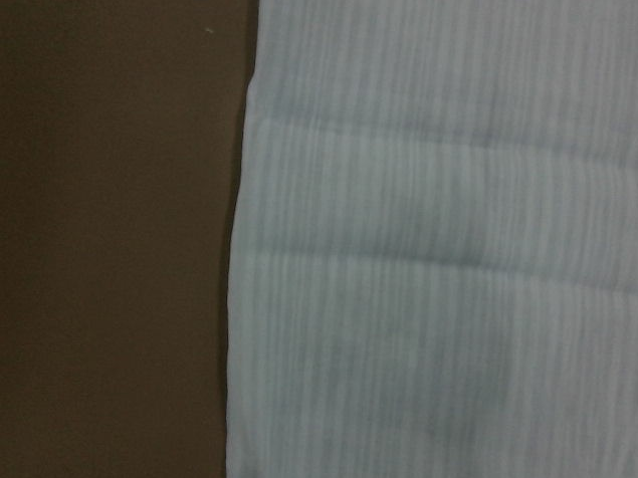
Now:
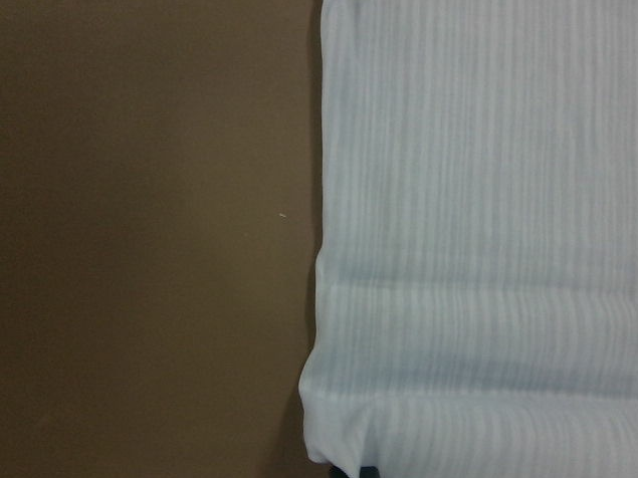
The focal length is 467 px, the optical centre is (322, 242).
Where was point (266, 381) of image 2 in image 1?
[179, 228]
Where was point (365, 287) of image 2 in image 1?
[304, 127]
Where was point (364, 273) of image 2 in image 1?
[304, 110]
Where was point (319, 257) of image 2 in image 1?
[252, 86]
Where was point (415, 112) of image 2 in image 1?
out of view
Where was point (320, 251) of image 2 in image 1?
[254, 79]
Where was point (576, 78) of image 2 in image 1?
out of view
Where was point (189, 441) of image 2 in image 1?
[83, 291]
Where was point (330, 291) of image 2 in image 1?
[262, 128]
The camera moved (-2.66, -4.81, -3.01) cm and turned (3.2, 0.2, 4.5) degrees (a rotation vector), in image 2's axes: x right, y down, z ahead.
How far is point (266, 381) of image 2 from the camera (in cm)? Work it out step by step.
Match in image 1: (179, 228)
Lens distortion: small
With the camera's turn undone = (179, 228) rotated by (-3.2, -0.2, -4.5) degrees = (178, 265)
Parallax in y = 265 − 381 = -116 px
Pixels from centre = 265 − 242 = 23 px
Depth = (focal length × move down − pixels from centre × move ahead) / parallax = (467 × (-4.81) − 23 × (-3.01)) / (-116) = (-2246.27 − (-69.23)) / (-116) = -2177.04 / (-116) = 18.8 cm
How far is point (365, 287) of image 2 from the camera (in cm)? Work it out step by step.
Match in image 1: (304, 127)
Lens distortion: small
With the camera's turn undone = (304, 127) rotated by (-3.2, -0.2, -4.5) degrees = (295, 156)
Parallax in y = 156 − 287 = -131 px
Pixels from centre = 156 − 242 = -86 px
Depth = (focal length × move down − pixels from centre × move ahead) / parallax = (467 × (-4.81) − (-86) × (-3.01)) / (-131) = (-2246.27 − 258.86) / (-131) = -2505.13 / (-131) = 19.1 cm
